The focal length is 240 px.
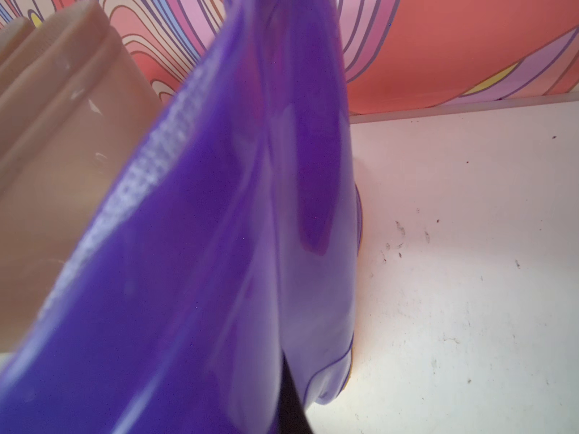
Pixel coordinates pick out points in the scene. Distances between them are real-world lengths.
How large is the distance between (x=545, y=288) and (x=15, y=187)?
38.2 cm

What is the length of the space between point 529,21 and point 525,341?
295 mm

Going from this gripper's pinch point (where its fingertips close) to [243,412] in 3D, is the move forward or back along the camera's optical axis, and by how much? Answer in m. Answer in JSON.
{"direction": "back", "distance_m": 0.034}

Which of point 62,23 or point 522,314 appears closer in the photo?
point 62,23

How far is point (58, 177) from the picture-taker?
10.6 centimetres

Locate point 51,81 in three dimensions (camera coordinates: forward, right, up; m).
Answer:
(0.096, -0.104, 0.055)

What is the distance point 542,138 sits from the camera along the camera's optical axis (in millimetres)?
294

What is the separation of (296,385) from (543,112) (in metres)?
0.399

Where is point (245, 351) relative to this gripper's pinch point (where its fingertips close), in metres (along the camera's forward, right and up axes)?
(0.005, -0.009, -0.002)

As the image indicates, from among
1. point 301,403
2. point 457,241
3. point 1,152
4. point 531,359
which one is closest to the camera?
point 301,403

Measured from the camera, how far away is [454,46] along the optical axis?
0.306 metres

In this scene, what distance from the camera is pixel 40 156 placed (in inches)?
3.89

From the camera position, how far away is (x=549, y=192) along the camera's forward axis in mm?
270

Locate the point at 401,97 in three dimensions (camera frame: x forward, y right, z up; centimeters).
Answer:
(37.0, 16.0, 16.2)

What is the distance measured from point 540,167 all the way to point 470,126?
0.262ft

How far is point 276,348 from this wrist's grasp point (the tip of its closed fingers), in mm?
10

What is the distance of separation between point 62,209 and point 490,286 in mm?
341

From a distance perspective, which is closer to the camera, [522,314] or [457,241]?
[522,314]

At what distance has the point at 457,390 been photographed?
0.749 ft

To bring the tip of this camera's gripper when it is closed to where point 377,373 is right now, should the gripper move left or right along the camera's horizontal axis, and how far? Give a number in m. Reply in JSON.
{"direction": "right", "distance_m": 0.094}

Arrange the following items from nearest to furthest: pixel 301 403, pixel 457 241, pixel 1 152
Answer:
1. pixel 301 403
2. pixel 1 152
3. pixel 457 241

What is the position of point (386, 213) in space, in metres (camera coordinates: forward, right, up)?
(0.310, 0.116, 0.004)

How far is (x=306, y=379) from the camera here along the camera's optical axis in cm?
16.1

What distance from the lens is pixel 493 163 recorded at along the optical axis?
297mm

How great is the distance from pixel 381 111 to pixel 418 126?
2.70 inches

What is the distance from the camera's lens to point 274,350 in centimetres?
10.2

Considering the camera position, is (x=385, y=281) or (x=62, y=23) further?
(x=385, y=281)
